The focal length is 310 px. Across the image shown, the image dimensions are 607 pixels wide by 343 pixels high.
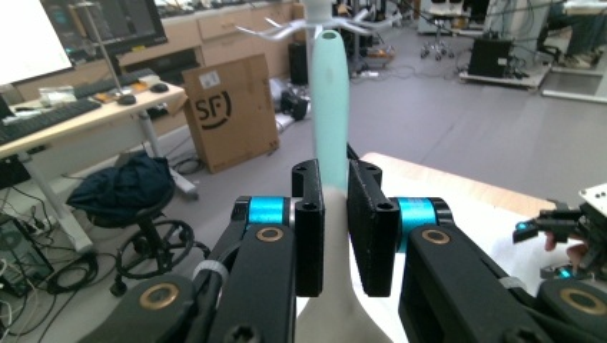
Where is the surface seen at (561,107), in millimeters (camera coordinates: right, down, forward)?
(2057, -509, 2454)

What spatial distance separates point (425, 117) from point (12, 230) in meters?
2.567

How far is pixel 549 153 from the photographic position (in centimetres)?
192.8

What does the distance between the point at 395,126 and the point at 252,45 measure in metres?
1.584

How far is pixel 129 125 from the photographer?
1.742 meters

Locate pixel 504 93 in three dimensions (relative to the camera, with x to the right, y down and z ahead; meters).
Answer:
(1.806, -0.703, 2.773)

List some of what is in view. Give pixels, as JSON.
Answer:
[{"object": "mint-green spoon-like utensil", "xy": [329, 107]}]

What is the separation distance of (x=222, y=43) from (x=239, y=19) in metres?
0.287

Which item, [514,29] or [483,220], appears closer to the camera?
[483,220]

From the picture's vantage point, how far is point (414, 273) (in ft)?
0.225

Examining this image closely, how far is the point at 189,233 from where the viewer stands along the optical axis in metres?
1.371

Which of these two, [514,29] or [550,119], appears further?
[514,29]

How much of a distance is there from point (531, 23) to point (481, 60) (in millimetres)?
470

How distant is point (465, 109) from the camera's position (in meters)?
2.550

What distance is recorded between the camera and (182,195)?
1848mm

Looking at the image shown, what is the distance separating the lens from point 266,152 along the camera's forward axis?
86.38 inches

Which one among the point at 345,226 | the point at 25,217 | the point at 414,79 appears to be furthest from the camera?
the point at 414,79

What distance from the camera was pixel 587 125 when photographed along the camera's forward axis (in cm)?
219.6
